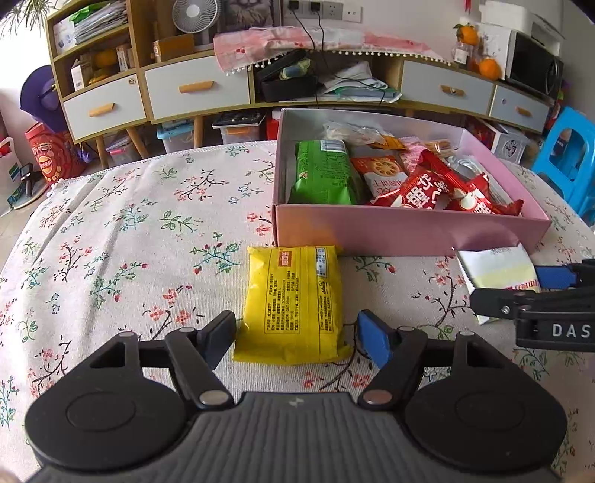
[INFO] the yellow snack packet at pixel (293, 304) / the floral tablecloth at pixel (130, 242) distance: 15.9 centimeters
[INFO] range to point (264, 299): 14.9 centimeters
[INFO] the pale yellow-white packet at pixel (498, 275) ↔ the pink box at pixel (405, 230) distance: 8.6 centimeters
[INFO] less depth (the floral tablecloth at pixel (130, 242) vs the pink box at pixel (405, 230)): the pink box
[INFO] the pale yellow-white packet at pixel (498, 275) depth: 16.8 centimeters
[INFO] nearer of the yellow snack packet at pixel (293, 304) and point (384, 122): the yellow snack packet at pixel (293, 304)
